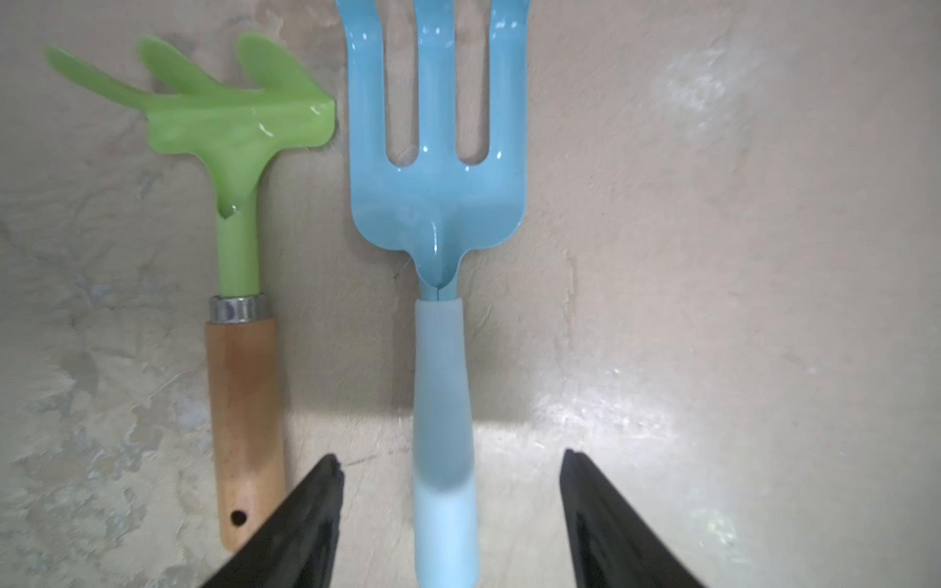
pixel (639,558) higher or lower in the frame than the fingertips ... Lower.
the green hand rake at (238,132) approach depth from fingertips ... 2.6 inches.
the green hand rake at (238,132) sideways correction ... Left: 3.1 inches.
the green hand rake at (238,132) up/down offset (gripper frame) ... Up: 3.2 inches.
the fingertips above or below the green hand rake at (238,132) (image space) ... Below.
